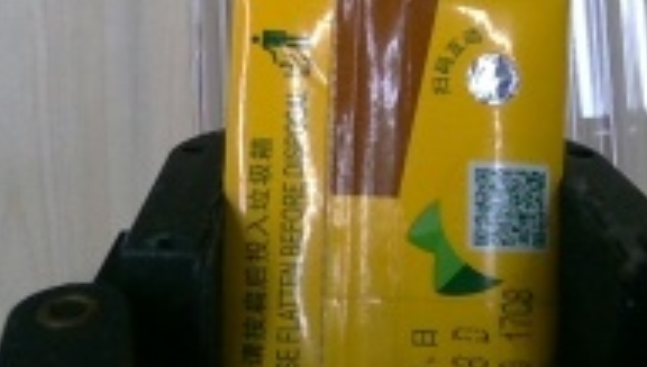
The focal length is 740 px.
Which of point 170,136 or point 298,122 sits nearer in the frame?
point 298,122

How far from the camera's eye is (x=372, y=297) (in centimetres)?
7.1

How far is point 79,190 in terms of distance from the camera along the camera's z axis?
0.909ft

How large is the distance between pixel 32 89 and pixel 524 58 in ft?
0.796

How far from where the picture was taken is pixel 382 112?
71mm

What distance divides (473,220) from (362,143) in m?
0.013

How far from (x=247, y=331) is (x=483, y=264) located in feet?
0.078

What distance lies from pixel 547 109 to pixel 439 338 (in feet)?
0.081

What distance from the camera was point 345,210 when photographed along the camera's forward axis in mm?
71

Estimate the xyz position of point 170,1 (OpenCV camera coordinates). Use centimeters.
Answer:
(-5.9, -7.0, 27.7)

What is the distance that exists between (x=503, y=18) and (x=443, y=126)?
12mm

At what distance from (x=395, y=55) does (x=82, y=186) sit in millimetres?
228

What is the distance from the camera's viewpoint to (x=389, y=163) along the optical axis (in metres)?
0.071

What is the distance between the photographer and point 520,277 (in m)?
0.073

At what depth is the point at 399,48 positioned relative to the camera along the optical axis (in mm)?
72

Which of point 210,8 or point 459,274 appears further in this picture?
point 210,8

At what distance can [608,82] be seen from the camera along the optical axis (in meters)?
0.286

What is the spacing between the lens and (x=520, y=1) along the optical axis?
0.237 feet

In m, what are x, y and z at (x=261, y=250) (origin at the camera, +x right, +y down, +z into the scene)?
(-0.006, 0.006, 0.072)

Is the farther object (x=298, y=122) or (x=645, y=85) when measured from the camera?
(x=645, y=85)

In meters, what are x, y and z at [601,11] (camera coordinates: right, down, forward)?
(0.109, -0.068, 0.285)
